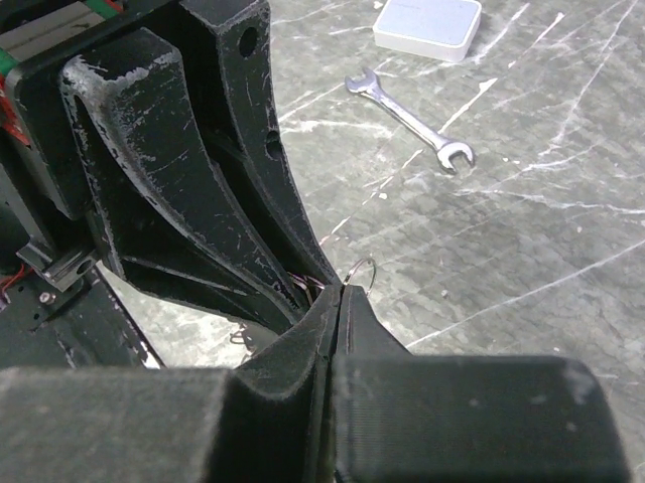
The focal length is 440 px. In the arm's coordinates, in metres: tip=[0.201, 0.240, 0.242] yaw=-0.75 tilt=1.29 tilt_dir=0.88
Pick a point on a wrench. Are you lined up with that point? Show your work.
Wrench: pixel (447, 148)
Going straight down, the gripper lands at: (406, 374)
Gap right in the image ≈ 0.048 m
Gap up in the image ≈ 0.211 m
Image right, in the arm's axes = (cos(yaw), sin(yaw)) = (cos(-0.75), sin(-0.75)) = (0.732, -0.682)
Image up, in the arm's axes = (-sin(yaw), cos(yaw)) = (0.682, 0.732)
Move = gap right × image right + gap up × image up = 0.048 × (0.732, -0.682) + 0.211 × (0.682, 0.732) = (0.179, 0.122) m
Target = tip + move = (0.201, 0.240) + (0.179, 0.122) = (0.380, 0.362) m
Distance to move = √(0.179² + 0.122²) = 0.217 m
Lined up (within 0.02 m)? 0.217 ≥ 0.02, so no
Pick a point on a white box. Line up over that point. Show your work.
White box: pixel (424, 27)
Going straight down, the gripper lands at: (406, 374)
Gap right in the image ≈ 0.035 m
Gap up in the image ≈ 0.356 m
Image right, in the arm's axes = (cos(yaw), sin(yaw)) = (cos(-0.75), sin(-0.75)) = (0.732, -0.682)
Image up, in the arm's axes = (-sin(yaw), cos(yaw)) = (0.682, 0.732)
Move = gap right × image right + gap up × image up = 0.035 × (0.732, -0.682) + 0.356 × (0.682, 0.732) = (0.268, 0.237) m
Target = tip + move = (0.201, 0.240) + (0.268, 0.237) = (0.469, 0.477) m
Distance to move = √(0.268² + 0.237²) = 0.358 m
Lined up to begin with (within 0.02 m)? 0.358 ≥ 0.02, so no
